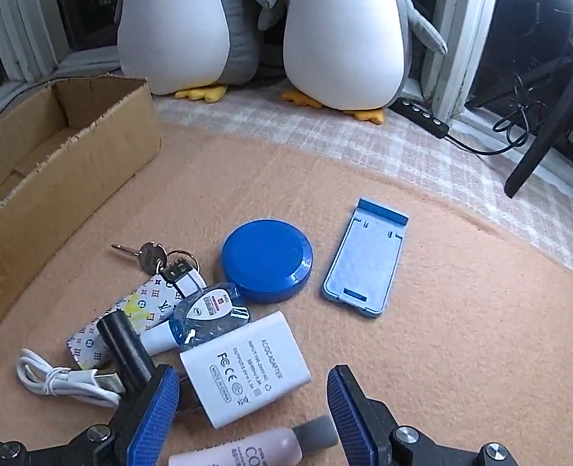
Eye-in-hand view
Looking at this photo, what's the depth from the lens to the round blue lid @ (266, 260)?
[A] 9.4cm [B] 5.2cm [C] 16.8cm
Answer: C
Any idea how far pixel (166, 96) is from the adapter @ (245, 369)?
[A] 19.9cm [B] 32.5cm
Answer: B
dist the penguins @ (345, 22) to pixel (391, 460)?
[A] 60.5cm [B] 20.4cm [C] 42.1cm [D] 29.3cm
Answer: D
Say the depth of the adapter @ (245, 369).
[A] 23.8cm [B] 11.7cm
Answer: B
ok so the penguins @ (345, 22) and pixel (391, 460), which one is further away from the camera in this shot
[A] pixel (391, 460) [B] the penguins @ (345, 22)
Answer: B
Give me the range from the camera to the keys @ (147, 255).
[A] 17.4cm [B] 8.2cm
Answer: A
